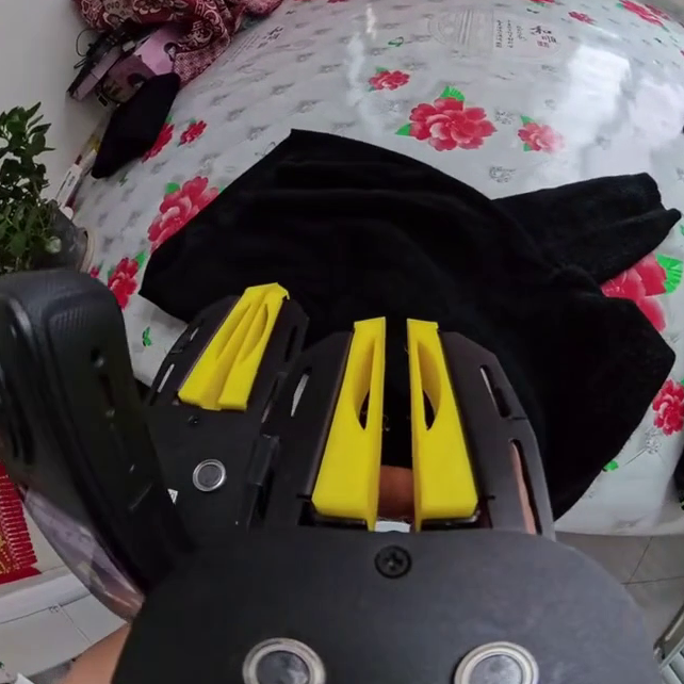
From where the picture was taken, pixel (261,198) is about 513 millimetres away.
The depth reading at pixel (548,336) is 328 millimetres.
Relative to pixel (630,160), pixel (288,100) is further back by 250 millimetres.
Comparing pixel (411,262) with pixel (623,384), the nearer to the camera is pixel (623,384).
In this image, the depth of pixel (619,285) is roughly 332 millimetres.
